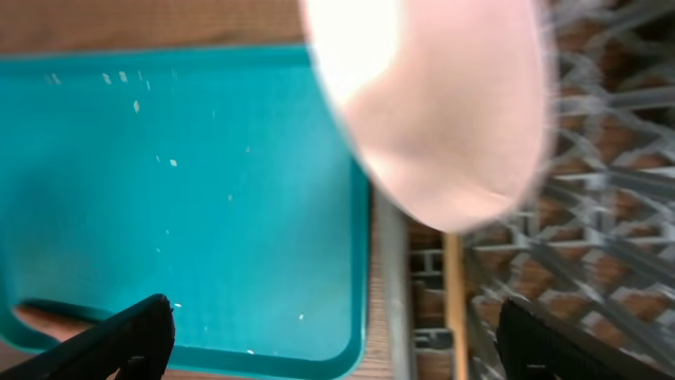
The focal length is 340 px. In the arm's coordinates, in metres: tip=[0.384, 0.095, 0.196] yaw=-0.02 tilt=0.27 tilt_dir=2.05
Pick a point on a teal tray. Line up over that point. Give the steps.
Teal tray: at (184, 185)
Spot straight below the gripper: (366, 185)
Error right in the picture ≈ -0.170 m
Error up in the picture ≈ -0.007 m
Picture right, in the arm's axes = (cos(yaw), sin(yaw)) = (cos(-0.02), sin(-0.02)) = (1.000, -0.020)
Picture up, in the arm's axes = (-sin(yaw), cos(yaw)) = (0.020, 1.000)
Move = error right × picture right + error up × picture up = -0.170 × (1.000, -0.020) + (-0.007) × (0.020, 1.000) = (-0.170, -0.004) m
Target = tip + move = (0.384, 0.095) + (-0.170, -0.004) = (0.214, 0.091) m
Distance to move = √((-0.170)² + (-0.004)²) = 0.170 m
Lined up before moving (within 0.02 m)? 0.170 ≥ 0.02, so no
